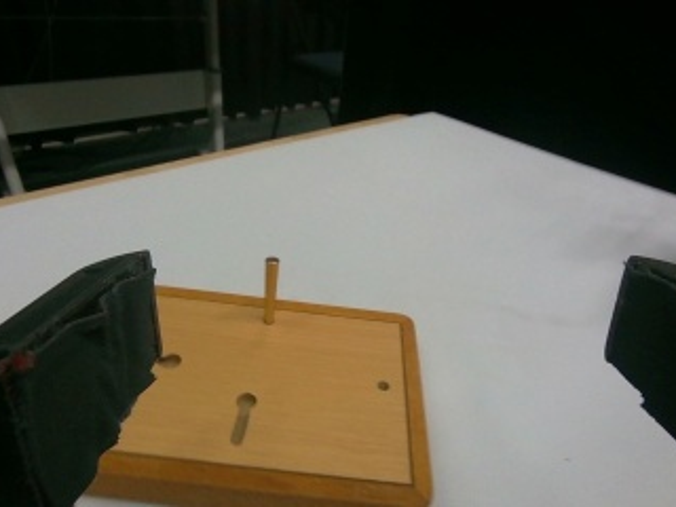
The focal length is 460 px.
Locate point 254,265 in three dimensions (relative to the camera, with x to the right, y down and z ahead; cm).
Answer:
(-6.3, 0.9, 35.1)

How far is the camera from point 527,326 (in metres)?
0.318

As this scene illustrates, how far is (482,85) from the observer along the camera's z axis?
3.168 feet

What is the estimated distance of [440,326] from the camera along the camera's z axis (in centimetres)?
31.0

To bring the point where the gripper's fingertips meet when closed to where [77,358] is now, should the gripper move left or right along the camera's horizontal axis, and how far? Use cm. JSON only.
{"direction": "left", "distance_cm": 4.7}

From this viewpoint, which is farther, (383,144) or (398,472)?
(383,144)

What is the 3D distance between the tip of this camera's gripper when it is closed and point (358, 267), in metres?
0.246

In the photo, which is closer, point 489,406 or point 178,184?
point 489,406

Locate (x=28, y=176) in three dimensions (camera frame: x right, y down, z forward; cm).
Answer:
(-115.5, -28.8, 170.8)

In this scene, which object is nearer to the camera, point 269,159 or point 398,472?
point 398,472

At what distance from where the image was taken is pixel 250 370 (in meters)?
0.235

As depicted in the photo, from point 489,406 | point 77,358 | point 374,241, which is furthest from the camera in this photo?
point 374,241

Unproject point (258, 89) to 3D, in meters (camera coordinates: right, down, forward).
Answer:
(-0.441, -0.914, 2.561)

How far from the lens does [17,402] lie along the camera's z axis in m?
0.055

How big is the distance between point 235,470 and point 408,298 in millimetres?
181

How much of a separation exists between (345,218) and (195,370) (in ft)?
0.740

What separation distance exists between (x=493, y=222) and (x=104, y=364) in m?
0.420

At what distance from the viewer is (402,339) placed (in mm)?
266

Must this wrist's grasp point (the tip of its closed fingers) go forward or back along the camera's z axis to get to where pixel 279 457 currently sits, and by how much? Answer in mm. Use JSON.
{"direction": "forward", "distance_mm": 84}

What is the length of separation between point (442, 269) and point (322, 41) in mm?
2468

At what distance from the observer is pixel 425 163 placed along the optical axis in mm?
557

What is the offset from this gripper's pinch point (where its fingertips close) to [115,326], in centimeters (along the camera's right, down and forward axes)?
(-4.6, 0.4, -4.0)

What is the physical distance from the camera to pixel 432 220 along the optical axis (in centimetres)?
43.5

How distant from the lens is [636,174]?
74.5cm

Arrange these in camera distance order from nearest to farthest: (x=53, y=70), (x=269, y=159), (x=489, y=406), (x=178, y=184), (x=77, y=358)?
(x=77, y=358)
(x=489, y=406)
(x=178, y=184)
(x=269, y=159)
(x=53, y=70)

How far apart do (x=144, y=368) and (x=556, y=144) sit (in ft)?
2.995

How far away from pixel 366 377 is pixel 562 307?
18.6 cm
